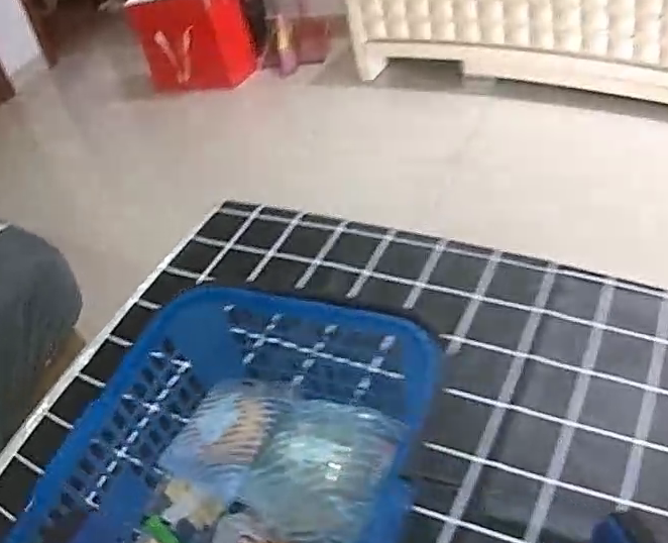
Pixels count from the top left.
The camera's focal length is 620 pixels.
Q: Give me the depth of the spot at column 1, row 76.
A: 2.54 m
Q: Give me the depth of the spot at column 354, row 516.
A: 0.31 m
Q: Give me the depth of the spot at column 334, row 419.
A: 0.35 m
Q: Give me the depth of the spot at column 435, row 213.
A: 1.27 m
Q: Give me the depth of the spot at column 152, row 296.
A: 0.57 m
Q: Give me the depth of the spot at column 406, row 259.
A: 0.53 m
